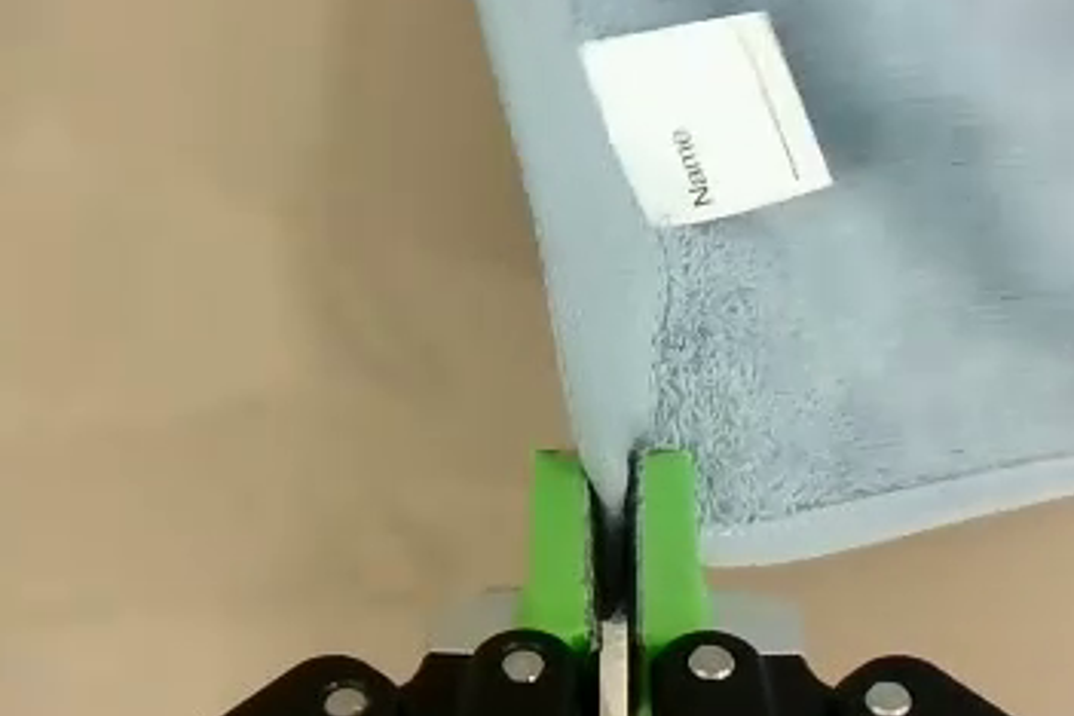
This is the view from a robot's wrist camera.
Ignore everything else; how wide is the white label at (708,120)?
about 0.033 metres
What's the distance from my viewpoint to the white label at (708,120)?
about 0.180 metres
